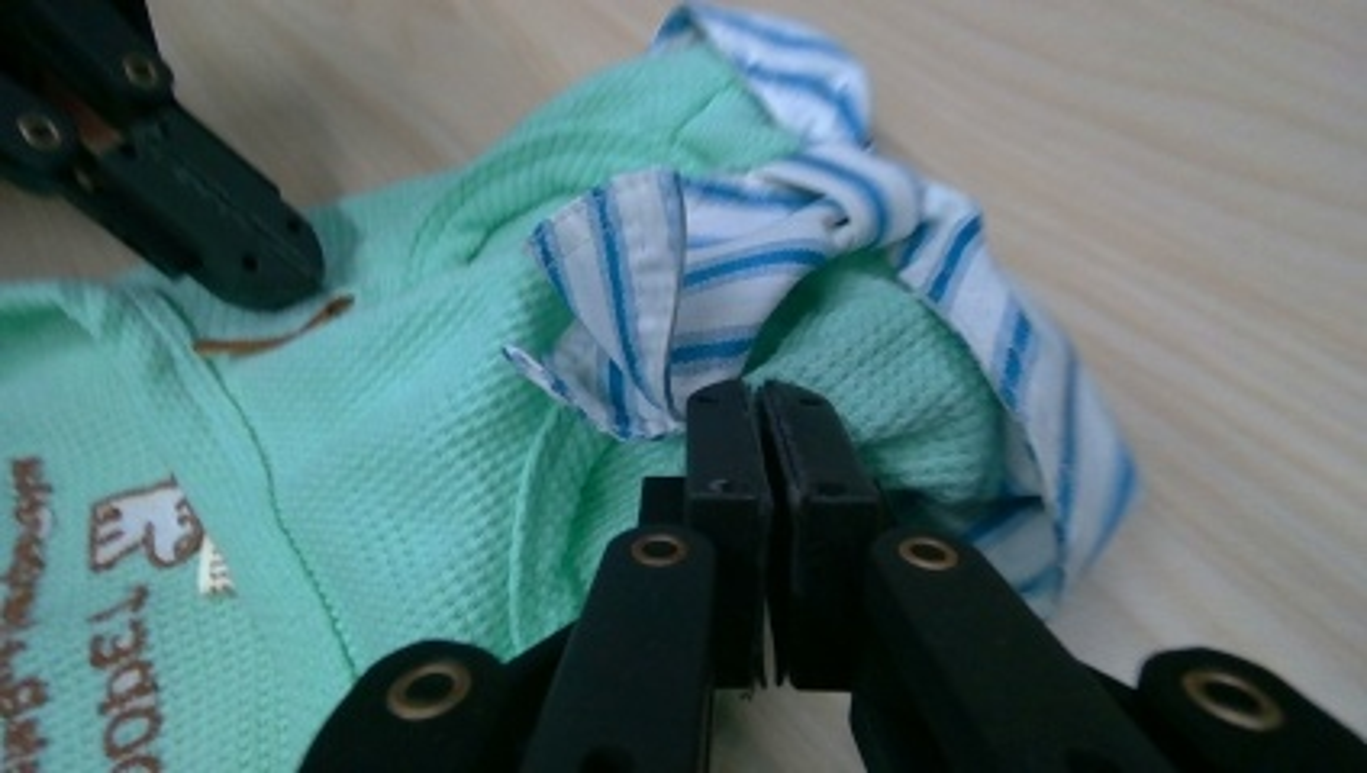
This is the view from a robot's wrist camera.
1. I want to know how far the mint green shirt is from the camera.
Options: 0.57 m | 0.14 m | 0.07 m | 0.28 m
0.14 m
